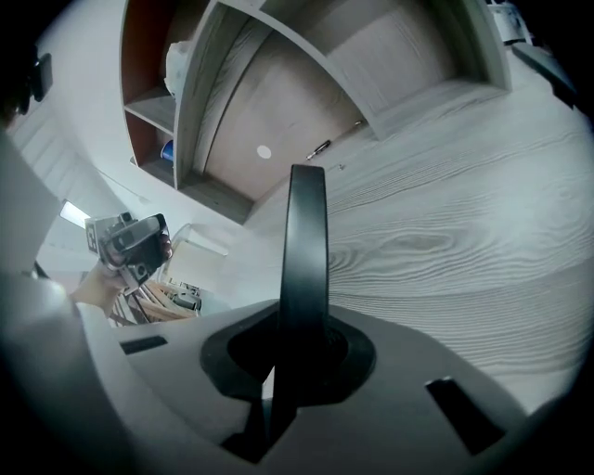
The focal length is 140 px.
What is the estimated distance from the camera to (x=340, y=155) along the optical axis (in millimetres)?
269

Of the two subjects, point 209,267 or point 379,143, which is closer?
point 379,143

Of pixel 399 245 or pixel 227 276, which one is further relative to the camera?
pixel 227 276

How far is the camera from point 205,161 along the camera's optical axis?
1.565ft

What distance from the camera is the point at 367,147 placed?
0.697 ft

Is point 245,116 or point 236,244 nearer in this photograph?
point 245,116

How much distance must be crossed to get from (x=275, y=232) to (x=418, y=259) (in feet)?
0.950

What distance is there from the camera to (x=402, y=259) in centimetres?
10.6

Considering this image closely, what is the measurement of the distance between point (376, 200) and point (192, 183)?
689 mm

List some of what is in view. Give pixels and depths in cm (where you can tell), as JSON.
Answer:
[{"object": "table", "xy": [463, 232]}, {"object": "pen", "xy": [319, 148], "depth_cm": 35.4}]

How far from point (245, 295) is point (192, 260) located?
0.866 metres

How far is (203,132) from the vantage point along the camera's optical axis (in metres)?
0.347

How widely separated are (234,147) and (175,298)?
4.214 meters

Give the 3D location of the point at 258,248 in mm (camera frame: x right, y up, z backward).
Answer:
(-100, -42, -375)

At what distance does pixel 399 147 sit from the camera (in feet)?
0.508

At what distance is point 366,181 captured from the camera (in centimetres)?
18.2

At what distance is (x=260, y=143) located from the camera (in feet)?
1.267

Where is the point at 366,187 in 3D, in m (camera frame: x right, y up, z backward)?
(0.100, 0.063, -0.177)
